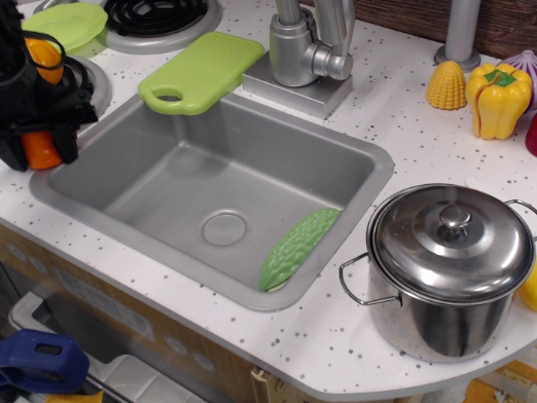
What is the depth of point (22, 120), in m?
0.466
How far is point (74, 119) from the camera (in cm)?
49.1
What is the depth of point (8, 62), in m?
0.421
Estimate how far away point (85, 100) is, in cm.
47.8
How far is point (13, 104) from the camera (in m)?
0.454
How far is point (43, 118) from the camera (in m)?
0.489
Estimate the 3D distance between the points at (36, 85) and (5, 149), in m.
0.059
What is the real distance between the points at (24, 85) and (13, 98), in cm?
1.4
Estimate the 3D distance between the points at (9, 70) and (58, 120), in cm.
6.4
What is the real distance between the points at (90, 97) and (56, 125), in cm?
3.6
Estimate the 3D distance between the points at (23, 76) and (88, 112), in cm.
6.6
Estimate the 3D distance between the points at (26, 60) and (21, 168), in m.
0.114
